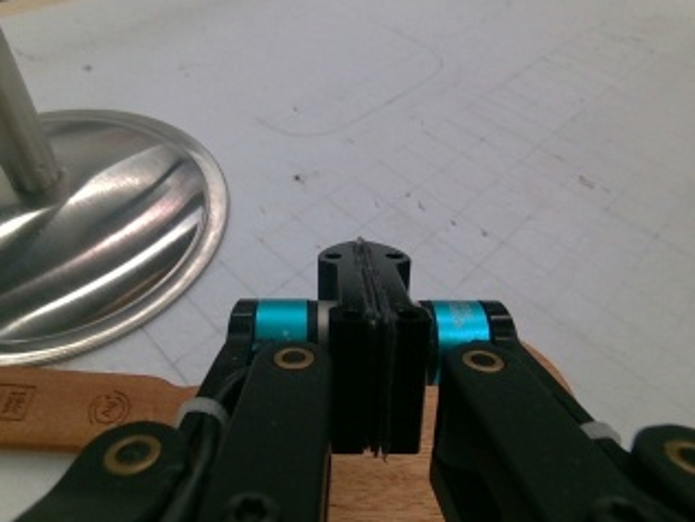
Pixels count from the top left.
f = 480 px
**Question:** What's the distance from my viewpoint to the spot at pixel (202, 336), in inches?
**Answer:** 7 in.

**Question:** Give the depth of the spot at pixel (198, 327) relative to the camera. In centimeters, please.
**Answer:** 17 cm.

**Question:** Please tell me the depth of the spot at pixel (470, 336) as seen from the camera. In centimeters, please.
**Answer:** 8 cm.

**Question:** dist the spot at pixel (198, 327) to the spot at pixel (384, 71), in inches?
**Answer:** 8 in.

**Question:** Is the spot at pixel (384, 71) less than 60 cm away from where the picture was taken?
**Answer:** Yes.

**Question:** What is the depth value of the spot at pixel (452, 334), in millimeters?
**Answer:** 78 mm.

